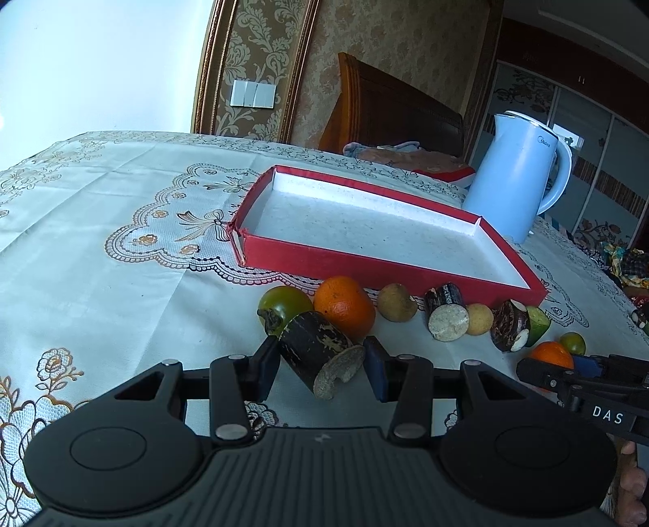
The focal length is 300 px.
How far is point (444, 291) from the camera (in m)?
0.220
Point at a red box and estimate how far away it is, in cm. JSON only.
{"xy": [300, 222], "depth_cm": 32.9}
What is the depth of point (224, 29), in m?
0.686
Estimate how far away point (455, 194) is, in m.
0.643
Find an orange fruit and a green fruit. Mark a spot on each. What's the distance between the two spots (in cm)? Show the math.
Orange fruit: at (343, 303), depth ≈ 18.2 cm
Green fruit: at (280, 303), depth ≈ 17.7 cm
Difference across the image ≈ 3.8 cm
Depth difference = 18.2 − 17.7 = 0.5 cm
Distance = √(difference across the image² + depth difference²) = √(3.8² + 0.5²) = 3.8 cm
